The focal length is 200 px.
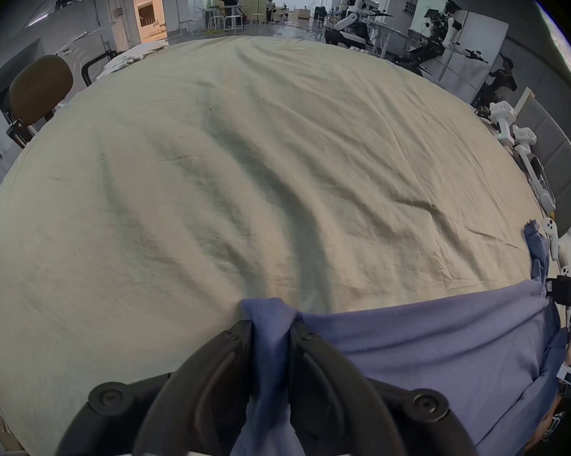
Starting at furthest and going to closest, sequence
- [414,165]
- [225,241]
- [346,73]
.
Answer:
1. [346,73]
2. [414,165]
3. [225,241]

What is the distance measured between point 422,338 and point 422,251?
0.205 ft

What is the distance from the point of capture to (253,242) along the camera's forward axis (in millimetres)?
112

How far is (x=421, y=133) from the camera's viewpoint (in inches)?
8.53

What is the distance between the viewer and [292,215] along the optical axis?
123mm

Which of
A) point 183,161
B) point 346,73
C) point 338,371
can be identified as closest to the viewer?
point 338,371

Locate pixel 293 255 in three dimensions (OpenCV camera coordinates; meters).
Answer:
(0.004, 0.015, 0.111)

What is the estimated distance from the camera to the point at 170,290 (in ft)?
0.306

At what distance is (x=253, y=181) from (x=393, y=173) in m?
0.122

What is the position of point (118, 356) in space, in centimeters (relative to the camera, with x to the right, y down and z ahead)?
(-9.5, 7.2, 6.9)

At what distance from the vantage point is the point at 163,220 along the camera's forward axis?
0.371ft

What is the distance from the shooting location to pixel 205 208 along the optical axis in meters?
0.120

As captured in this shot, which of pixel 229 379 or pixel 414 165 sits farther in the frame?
pixel 414 165

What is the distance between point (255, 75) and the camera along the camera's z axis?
0.240 metres

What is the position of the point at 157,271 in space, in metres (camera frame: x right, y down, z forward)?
(-0.074, 0.024, 0.097)

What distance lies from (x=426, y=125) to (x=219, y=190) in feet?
1.055

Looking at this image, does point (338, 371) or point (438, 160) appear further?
point (438, 160)

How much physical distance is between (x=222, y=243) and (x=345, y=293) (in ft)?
0.245

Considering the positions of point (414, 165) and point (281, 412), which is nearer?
point (281, 412)

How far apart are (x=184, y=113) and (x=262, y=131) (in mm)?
99

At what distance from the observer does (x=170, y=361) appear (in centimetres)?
7.5

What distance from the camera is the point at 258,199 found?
12.7cm

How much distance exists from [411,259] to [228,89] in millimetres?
268
